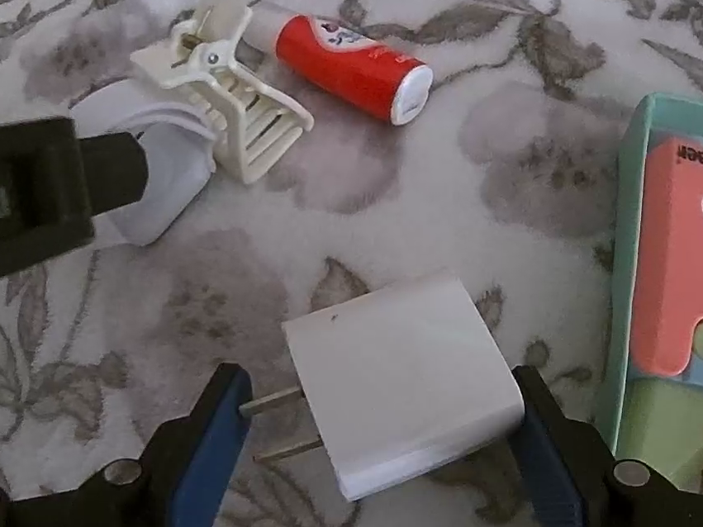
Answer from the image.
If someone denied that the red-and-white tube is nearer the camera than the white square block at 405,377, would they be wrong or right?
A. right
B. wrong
A. right
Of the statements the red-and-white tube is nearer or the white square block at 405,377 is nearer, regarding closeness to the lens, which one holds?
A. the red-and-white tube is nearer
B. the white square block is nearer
B. the white square block is nearer
